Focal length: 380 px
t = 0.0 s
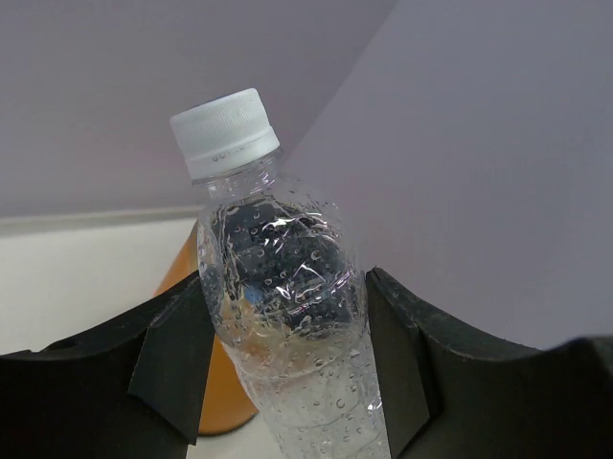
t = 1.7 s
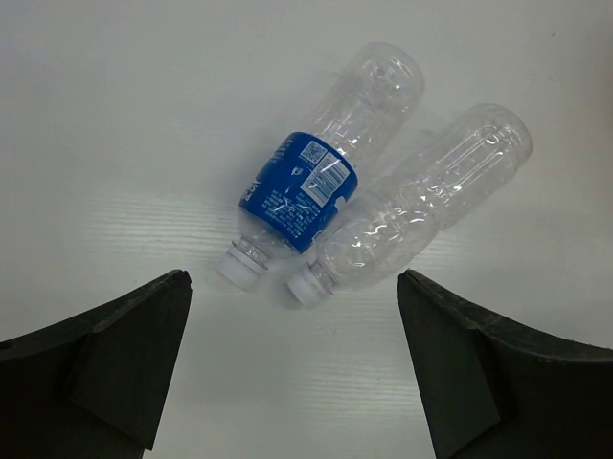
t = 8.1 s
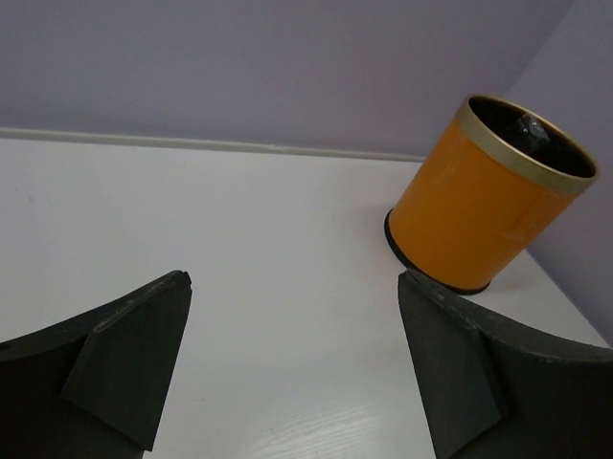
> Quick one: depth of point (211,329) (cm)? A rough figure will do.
46
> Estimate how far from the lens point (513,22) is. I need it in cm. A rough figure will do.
77
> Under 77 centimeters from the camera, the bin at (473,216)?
yes
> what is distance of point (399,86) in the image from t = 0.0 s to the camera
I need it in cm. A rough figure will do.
66
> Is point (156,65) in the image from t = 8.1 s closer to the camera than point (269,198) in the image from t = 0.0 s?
no
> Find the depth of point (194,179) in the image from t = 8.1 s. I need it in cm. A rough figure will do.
63
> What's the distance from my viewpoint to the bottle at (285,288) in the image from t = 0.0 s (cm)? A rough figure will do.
12
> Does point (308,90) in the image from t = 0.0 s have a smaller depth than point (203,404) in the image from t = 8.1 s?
no
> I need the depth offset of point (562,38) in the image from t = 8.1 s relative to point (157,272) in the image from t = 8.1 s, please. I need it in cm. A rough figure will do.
32
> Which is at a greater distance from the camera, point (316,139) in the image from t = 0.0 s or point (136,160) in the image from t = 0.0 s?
point (316,139) in the image from t = 0.0 s
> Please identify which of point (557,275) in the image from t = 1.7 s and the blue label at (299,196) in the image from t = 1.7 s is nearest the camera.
blue label at (299,196) in the image from t = 1.7 s
